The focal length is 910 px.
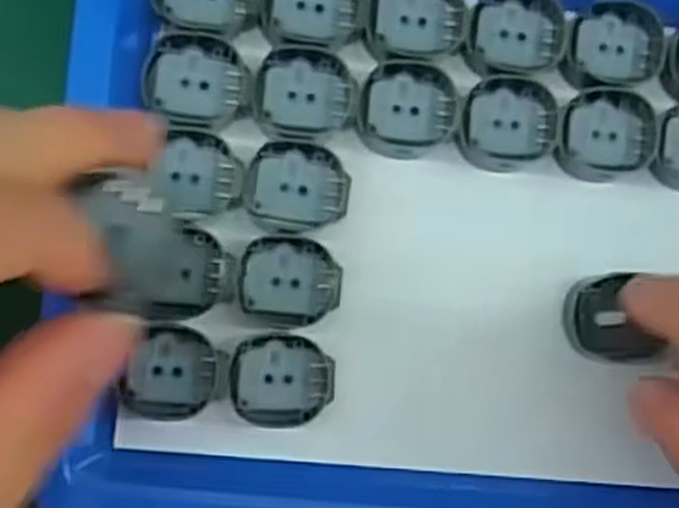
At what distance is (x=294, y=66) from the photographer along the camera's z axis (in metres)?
0.25

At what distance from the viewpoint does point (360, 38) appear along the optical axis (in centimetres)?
25.5

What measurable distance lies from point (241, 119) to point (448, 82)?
0.06 m

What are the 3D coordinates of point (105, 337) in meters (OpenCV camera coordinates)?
(-0.045, 0.016, 0.176)

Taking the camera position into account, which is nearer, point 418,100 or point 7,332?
point 7,332

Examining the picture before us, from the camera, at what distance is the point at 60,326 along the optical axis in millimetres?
172

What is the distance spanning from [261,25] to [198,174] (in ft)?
0.15

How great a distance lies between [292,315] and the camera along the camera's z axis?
0.805ft

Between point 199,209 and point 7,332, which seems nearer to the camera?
point 7,332

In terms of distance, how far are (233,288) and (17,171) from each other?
8.7 cm

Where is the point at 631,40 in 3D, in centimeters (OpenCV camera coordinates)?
(8.6, -6.2, 26.6)

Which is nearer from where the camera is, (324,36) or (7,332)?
(7,332)

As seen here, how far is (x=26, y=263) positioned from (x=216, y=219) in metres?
0.09

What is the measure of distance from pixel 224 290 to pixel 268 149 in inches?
1.58

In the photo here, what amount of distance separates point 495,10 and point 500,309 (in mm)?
86

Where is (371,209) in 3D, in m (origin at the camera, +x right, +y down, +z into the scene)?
(0.009, -0.013, 0.262)

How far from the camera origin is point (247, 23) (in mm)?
249

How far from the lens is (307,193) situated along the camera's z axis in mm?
250

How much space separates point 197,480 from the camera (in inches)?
9.74

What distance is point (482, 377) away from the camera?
10.29 inches

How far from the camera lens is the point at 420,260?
0.864ft
